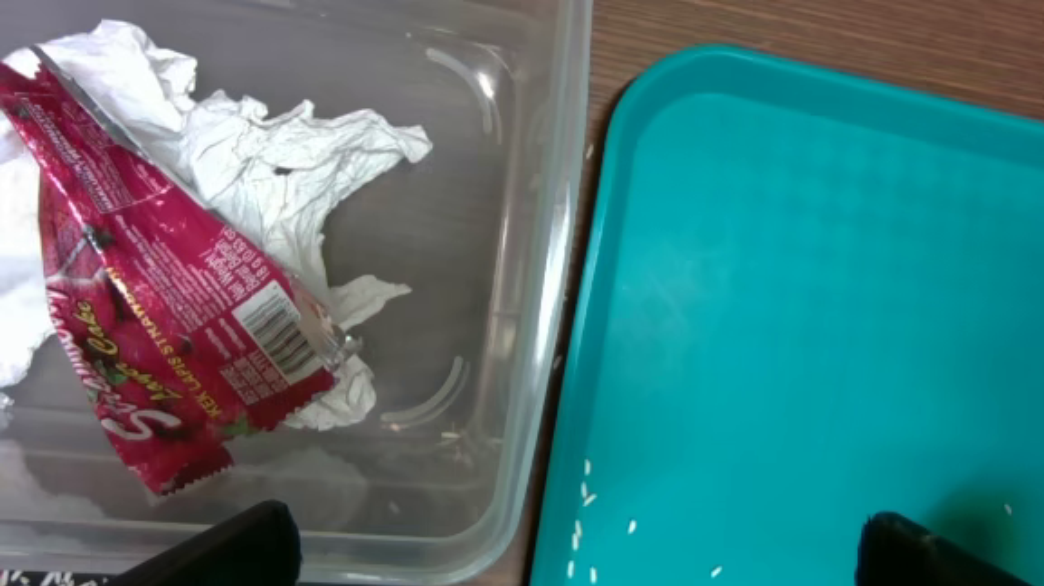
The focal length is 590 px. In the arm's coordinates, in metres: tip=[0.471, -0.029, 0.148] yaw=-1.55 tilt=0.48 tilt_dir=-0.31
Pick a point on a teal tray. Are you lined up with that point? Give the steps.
Teal tray: pixel (862, 337)
Where the gripper would land: (542, 464)
Error right in the image ≈ 0.157 m
Error up in the image ≈ 0.031 m
Image right, in the arm's axes = (cos(yaw), sin(yaw)) = (cos(-1.55), sin(-1.55)) = (0.021, -1.000)
Image up, in the arm's axes = (-sin(yaw), cos(yaw)) = (1.000, 0.021)
Move = error right × image right + error up × image up = 0.157 × (0.021, -1.000) + 0.031 × (1.000, 0.021) = (0.034, -0.156) m
Target = tip + move = (0.471, -0.029) + (0.034, -0.156) = (0.505, -0.185) m
Distance to move = √(0.034² + (-0.156)²) = 0.160 m
Lined up (within 0.02 m)? 0.160 ≥ 0.02, so no
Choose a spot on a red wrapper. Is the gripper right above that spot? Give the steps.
Red wrapper: pixel (178, 310)
Where the gripper would land: (542, 464)
Error right in the image ≈ -0.109 m
Error up in the image ≈ 0.038 m
Image right, in the arm's axes = (cos(yaw), sin(yaw)) = (cos(-1.55), sin(-1.55)) = (0.021, -1.000)
Image up, in the arm's axes = (-sin(yaw), cos(yaw)) = (1.000, 0.021)
Move = error right × image right + error up × image up = -0.109 × (0.021, -1.000) + 0.038 × (1.000, 0.021) = (0.036, 0.110) m
Target = tip + move = (0.471, -0.029) + (0.036, 0.110) = (0.507, 0.081) m
Distance to move = √(0.036² + 0.110²) = 0.116 m
Lined up (within 0.02 m)? 0.116 ≥ 0.02, so no
